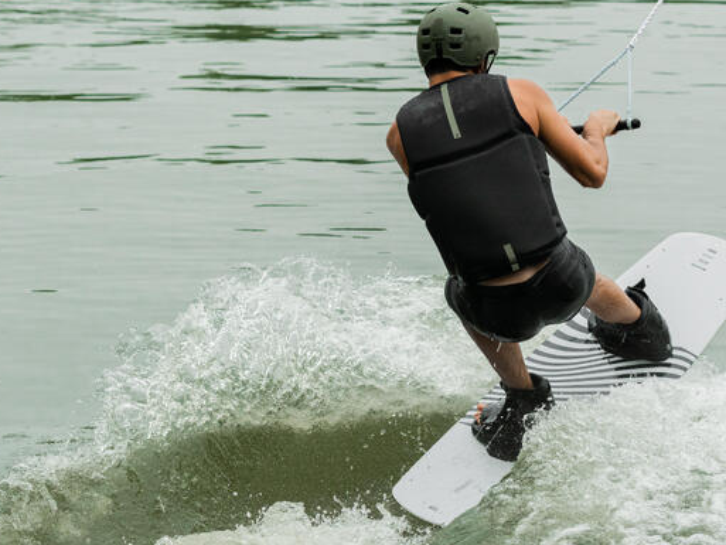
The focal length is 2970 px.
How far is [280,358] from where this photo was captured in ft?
56.4

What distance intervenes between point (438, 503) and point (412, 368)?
10.6 ft

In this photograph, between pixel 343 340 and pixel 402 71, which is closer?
pixel 343 340

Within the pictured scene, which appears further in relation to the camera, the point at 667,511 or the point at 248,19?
the point at 248,19

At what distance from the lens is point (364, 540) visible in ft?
43.3

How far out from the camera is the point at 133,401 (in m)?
16.8

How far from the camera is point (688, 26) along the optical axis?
42739 mm

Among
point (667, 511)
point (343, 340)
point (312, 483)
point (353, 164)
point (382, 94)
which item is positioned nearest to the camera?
point (667, 511)

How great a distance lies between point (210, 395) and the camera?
1651cm

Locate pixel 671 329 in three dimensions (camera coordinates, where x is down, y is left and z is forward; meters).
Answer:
(0.31, -1.71, 16.47)

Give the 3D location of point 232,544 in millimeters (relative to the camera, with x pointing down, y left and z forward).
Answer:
(1119, 536, 12213)

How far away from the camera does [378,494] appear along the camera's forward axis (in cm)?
1485

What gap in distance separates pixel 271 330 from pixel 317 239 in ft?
18.1

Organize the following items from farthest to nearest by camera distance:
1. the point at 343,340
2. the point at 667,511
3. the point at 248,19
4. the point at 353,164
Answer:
the point at 248,19 > the point at 353,164 > the point at 343,340 > the point at 667,511

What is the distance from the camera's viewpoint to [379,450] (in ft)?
51.5

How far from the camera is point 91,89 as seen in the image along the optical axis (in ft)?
113

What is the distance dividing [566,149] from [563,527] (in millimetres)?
1910

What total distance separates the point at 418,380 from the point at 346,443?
1.41 meters

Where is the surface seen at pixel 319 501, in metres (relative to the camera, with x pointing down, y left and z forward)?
(1.13, 0.22, 14.65)

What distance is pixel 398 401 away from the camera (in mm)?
16668

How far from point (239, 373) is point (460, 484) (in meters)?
2.92

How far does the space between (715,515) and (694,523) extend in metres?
0.22

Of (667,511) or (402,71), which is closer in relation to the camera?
(667,511)
